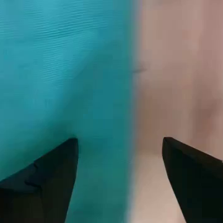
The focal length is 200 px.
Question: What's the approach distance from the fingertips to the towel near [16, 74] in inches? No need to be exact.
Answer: 1 inch

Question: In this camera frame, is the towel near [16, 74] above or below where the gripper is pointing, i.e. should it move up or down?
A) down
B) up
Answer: B

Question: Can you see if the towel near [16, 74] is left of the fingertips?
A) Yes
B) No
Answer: A

